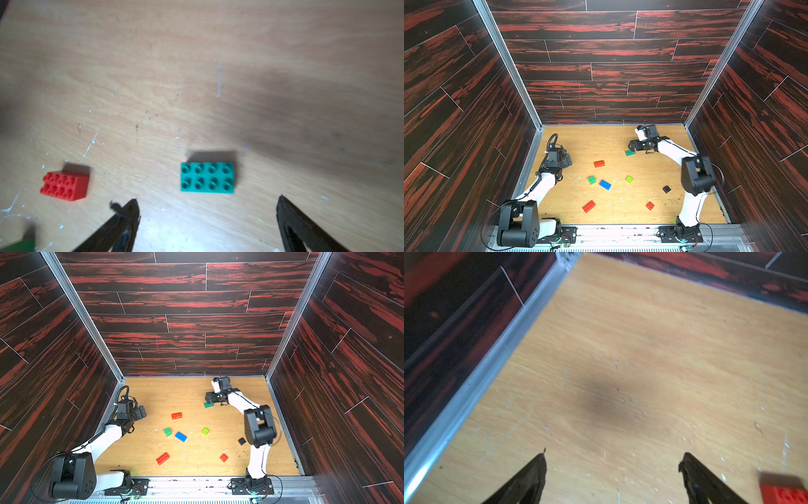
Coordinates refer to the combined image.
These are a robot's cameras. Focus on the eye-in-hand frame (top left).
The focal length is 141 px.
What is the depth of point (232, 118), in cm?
18.2
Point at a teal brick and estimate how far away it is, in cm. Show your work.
Pixel: (207, 177)
Endpoints: (180, 176), (235, 178)
Apparent size = √((235 − 180)² + (178 − 176)²) = 55 px
Actual size ≈ 6.3 cm
Distance from the camera = focal length × actual size ÷ apparent size = 141 × 6.3 ÷ 55 = 16.2 cm
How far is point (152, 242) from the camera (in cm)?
18.1
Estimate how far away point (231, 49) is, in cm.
20.1
